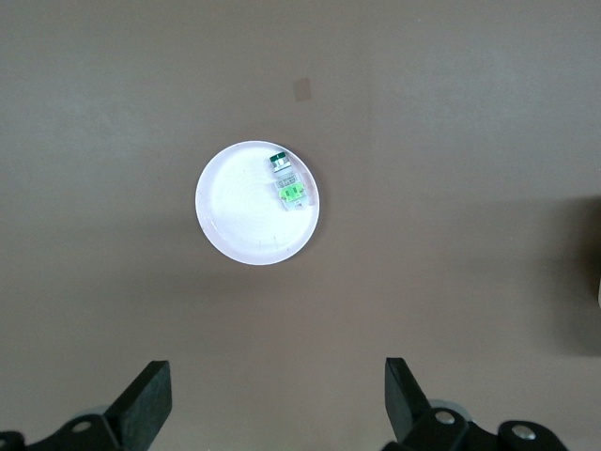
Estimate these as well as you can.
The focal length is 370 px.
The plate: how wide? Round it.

18 cm

